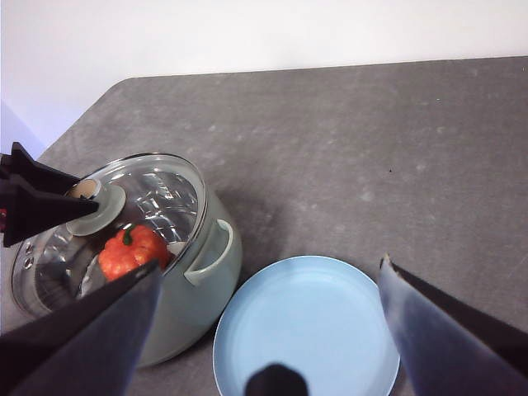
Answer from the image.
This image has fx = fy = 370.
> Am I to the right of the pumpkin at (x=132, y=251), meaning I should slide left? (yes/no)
yes
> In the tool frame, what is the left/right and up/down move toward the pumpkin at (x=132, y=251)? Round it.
It's 16 cm left and 15 cm down in the gripper's frame.
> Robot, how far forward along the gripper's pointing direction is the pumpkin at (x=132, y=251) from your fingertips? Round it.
28 cm in the pointing direction.
